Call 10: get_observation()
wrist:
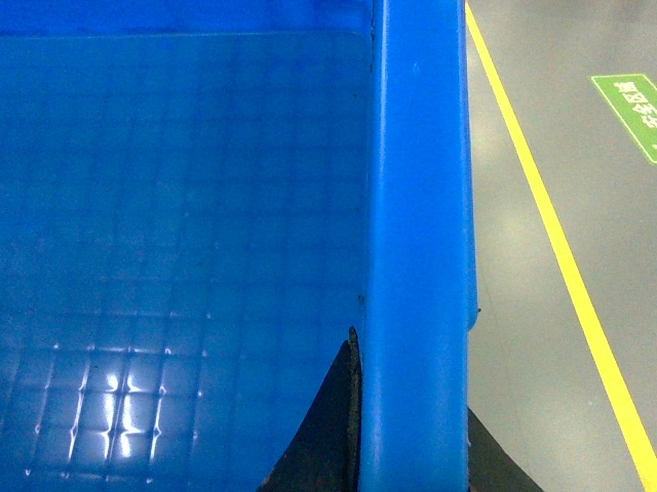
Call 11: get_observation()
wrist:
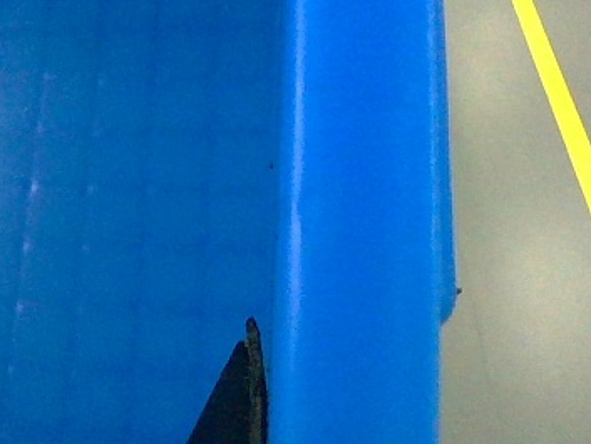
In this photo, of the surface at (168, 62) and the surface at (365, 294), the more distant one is the surface at (168, 62).
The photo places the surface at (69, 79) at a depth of twenty-three centimetres.
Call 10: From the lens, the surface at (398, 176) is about seven centimetres away.
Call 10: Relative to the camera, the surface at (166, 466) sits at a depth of twenty-one centimetres.
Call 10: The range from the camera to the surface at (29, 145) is twenty-six centimetres.
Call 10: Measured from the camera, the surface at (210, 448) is twenty-one centimetres away.
